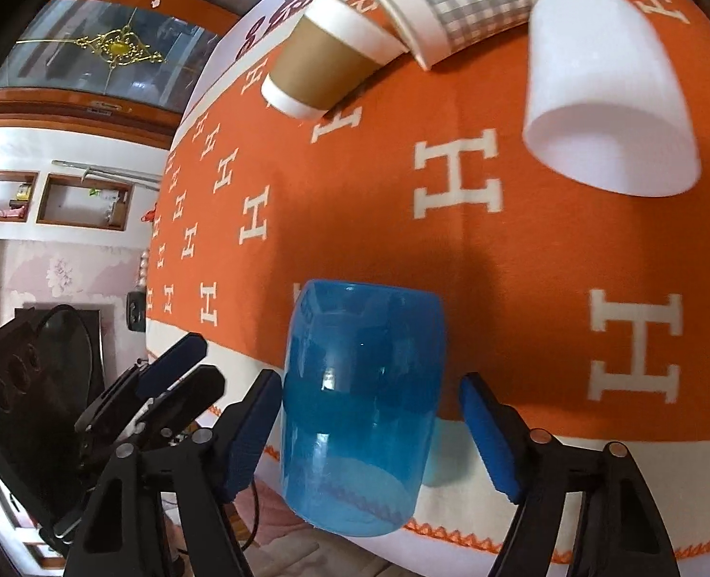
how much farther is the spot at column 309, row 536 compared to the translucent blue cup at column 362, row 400 It's 14.5 cm deeper.
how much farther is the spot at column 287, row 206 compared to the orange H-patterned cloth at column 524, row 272 It's 10.4 cm deeper.
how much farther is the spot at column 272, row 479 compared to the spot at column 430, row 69 It's 7.3 cm deeper.
